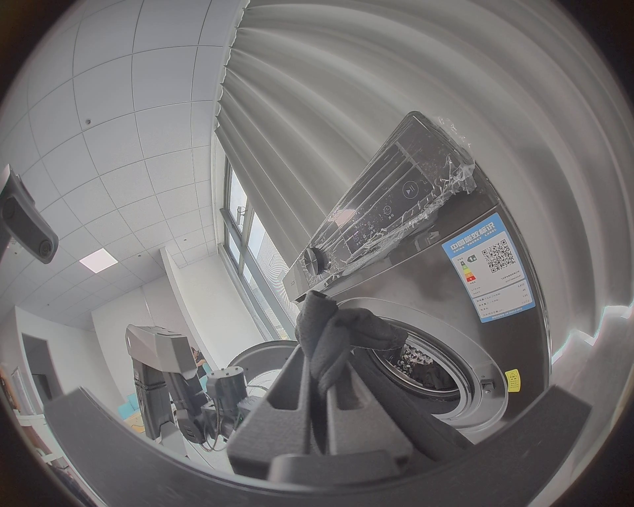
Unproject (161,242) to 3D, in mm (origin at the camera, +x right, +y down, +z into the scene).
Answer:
(-2863, -200, 2457)

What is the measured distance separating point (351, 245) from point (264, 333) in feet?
12.557

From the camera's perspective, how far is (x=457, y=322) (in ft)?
0.560

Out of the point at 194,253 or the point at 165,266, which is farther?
the point at 194,253

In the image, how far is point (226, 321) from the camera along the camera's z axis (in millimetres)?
3274

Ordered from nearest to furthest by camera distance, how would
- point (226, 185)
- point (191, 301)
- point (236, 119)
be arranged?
point (236, 119), point (226, 185), point (191, 301)

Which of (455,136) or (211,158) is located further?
(211,158)

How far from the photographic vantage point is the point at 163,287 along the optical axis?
301.2cm

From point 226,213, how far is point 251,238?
86.0cm

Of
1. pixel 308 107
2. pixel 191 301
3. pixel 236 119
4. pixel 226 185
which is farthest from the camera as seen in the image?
pixel 191 301

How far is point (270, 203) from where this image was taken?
117.7 centimetres

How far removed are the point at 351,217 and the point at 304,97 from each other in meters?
0.917

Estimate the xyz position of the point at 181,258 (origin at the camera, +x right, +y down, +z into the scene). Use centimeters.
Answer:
(-304.3, 11.1, 321.0)

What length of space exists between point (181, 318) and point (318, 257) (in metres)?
4.125

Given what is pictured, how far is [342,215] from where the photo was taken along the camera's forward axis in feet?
0.854

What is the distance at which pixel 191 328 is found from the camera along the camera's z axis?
231.1 centimetres

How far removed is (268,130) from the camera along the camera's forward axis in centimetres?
93.5

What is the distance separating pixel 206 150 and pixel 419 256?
2603 mm

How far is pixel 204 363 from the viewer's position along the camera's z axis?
2456 mm

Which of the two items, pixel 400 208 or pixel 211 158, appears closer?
pixel 400 208

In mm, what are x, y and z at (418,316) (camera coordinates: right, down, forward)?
(148, 92, 220)

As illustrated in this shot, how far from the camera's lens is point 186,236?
2832mm

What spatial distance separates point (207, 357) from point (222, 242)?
253.0 centimetres
